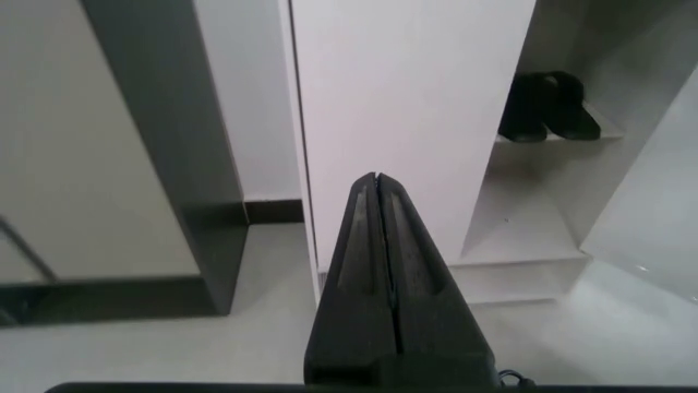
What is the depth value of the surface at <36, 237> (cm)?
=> It's roughly 48.4 centimetres from the lens.
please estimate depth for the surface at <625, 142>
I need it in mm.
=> Looks like 486 millimetres.
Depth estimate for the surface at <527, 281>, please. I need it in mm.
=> Approximately 645 millimetres.
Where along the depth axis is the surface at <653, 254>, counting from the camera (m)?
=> 0.507 metres.
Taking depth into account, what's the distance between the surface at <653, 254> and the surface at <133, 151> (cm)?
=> Somewhere around 71.0 centimetres.
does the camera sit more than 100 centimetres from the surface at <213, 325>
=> no
